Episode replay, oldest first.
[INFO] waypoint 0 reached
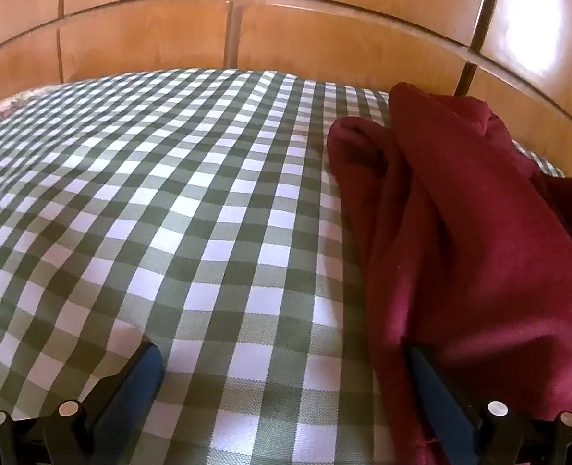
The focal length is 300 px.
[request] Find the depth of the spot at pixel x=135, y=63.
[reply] Somewhere near 467 millimeters.
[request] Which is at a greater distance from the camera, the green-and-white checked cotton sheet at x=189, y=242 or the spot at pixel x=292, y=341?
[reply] The green-and-white checked cotton sheet at x=189, y=242 is further.
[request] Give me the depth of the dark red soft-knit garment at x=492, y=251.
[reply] About 108 millimeters from the camera.
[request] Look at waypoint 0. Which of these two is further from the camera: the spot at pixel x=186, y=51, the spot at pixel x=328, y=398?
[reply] the spot at pixel x=186, y=51
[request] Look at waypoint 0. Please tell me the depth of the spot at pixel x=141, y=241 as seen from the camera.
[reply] It's about 146 millimeters away.
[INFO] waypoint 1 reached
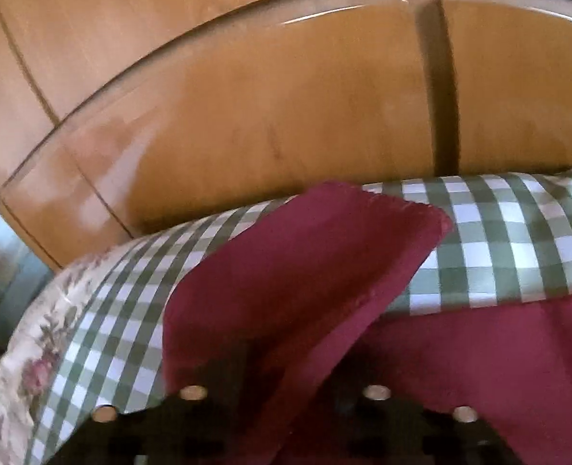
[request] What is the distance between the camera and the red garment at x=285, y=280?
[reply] Estimated at 131 millimeters.
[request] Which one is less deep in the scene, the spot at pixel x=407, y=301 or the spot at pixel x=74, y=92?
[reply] The spot at pixel x=407, y=301 is closest.
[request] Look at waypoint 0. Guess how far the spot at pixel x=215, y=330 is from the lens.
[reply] Close to 114 millimeters.
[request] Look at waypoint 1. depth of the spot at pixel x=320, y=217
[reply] 157 millimeters, roughly.
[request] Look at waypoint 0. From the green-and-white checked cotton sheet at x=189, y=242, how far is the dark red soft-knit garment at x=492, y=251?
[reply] Close to 147 millimeters.
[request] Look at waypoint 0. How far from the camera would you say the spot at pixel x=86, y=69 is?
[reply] It's about 466 millimeters away.
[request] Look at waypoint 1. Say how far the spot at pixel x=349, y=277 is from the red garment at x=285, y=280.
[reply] Best guess: 30 millimeters.
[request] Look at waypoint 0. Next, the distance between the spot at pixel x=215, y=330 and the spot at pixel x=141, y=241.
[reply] I get 68 millimeters.
